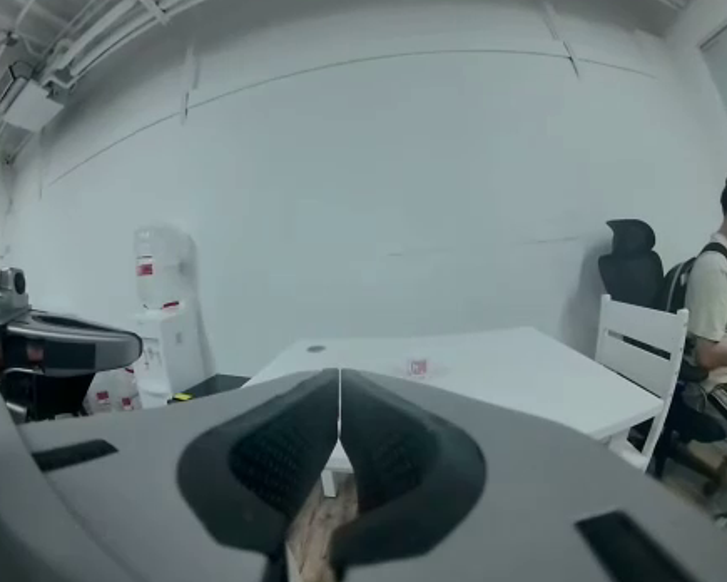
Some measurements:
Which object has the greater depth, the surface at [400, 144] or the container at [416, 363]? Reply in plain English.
Of the surface at [400, 144] and the container at [416, 363], the one sitting further away is the surface at [400, 144].
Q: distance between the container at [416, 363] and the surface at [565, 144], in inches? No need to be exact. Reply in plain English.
Measured in 3D, the distance from the container at [416, 363] to the surface at [565, 144] is 53 in.
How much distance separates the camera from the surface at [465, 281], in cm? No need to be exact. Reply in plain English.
The distance from the camera to the surface at [465, 281] is 113 cm.
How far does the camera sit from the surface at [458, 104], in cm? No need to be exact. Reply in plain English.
The distance between the lens and the surface at [458, 104] is 101 cm.
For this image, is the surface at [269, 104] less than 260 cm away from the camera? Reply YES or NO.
YES.
